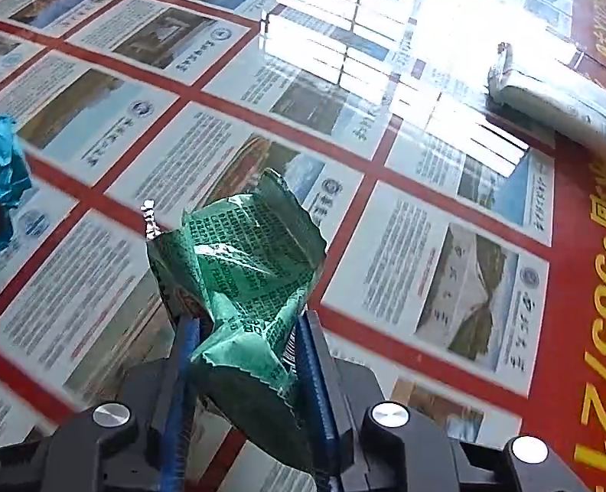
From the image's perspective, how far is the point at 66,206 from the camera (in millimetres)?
186

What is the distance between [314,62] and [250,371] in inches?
8.73

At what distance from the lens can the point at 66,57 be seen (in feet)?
0.787

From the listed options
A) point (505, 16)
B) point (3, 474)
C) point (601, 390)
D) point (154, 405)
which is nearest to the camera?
point (3, 474)

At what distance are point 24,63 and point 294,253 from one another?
0.227 metres

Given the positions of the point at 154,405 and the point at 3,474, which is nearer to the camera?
the point at 3,474

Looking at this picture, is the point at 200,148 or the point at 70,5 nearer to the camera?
the point at 200,148

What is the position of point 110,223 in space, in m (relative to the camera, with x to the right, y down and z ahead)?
(-0.080, -0.009, 0.186)

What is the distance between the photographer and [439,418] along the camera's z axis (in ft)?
0.539

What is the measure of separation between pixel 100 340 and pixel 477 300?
0.154 metres

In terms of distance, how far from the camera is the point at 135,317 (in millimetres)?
166

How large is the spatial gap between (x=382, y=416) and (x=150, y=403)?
0.136ft

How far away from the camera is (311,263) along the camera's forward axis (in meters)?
0.122

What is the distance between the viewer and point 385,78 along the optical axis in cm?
26.9

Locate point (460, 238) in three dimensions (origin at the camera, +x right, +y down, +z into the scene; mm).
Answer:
(74, -3, 211)

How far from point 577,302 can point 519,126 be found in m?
0.121

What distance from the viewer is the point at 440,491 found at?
6.1 centimetres

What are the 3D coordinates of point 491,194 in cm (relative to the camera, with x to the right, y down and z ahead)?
(9.9, -2.5, 23.1)

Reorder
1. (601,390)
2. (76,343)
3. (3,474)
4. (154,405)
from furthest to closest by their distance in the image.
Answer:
1. (601,390)
2. (76,343)
3. (154,405)
4. (3,474)

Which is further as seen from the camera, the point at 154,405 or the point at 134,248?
the point at 134,248

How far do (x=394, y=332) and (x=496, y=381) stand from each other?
1.94 inches

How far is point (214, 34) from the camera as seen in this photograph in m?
0.270

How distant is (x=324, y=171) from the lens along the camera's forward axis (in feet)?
0.722
